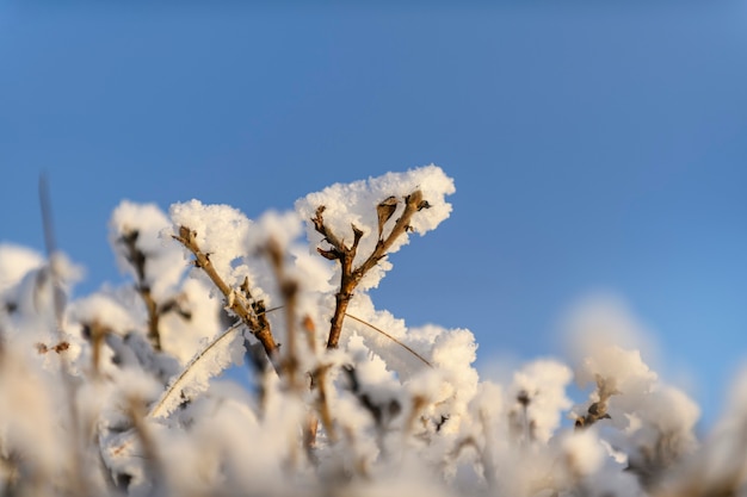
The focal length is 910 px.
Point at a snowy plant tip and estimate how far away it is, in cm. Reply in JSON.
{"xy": [378, 206], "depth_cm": 21.0}
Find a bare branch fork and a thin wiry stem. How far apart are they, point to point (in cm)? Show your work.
Bare branch fork: at (351, 252), depth ≈ 21.3 cm
Thin wiry stem: at (186, 372), depth ≈ 19.7 cm
Difference across the image ≈ 4.4 cm
Depth difference = 21.3 − 19.7 = 1.6 cm
Total distance = √(difference across the image² + depth difference²) = √(4.4² + 1.6²) = 4.7 cm
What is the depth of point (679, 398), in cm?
15.0
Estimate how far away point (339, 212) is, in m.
0.212
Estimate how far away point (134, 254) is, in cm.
28.4
